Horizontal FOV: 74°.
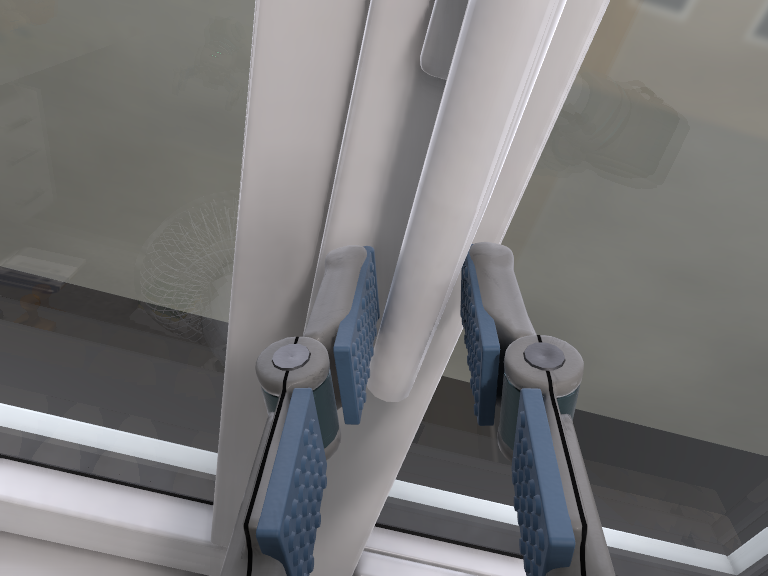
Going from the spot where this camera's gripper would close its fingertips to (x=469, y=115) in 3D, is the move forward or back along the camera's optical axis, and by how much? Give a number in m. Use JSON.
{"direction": "back", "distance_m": 0.034}

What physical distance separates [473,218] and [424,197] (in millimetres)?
12

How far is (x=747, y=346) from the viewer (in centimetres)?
228.2

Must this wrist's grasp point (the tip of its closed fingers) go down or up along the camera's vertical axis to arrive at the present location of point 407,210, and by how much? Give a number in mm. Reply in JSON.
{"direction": "up", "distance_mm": 32}

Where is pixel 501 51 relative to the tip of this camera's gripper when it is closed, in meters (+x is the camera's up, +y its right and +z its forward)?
(0.050, 0.013, -0.041)

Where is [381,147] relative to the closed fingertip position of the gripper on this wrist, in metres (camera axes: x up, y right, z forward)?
(0.050, -0.010, 0.024)

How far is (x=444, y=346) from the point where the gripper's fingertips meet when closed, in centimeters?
7.3

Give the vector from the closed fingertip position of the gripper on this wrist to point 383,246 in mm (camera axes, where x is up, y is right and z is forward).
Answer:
(21, -9, 45)

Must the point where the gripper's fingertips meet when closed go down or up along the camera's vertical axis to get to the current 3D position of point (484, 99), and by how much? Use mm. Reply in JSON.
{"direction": "up", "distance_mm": 43}

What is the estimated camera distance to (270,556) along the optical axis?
77 mm

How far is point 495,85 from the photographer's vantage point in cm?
9.8

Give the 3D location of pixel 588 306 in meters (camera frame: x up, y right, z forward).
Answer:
(-0.081, 0.894, 2.239)

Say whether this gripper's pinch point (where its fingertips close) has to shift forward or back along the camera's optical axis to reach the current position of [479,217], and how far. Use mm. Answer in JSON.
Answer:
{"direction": "back", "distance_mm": 18}

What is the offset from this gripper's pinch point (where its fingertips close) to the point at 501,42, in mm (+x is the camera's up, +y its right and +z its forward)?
(51, 12, -42)

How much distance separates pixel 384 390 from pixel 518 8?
106 mm

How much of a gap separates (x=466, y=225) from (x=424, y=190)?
1.2 centimetres

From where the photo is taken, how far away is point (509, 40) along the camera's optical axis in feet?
0.31

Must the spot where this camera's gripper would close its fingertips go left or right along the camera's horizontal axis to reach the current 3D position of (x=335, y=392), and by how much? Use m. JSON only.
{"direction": "left", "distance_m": 0.021}

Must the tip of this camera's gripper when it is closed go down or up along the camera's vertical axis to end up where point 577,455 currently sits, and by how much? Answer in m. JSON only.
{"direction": "down", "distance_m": 0.023}

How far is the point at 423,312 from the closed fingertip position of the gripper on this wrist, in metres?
0.003
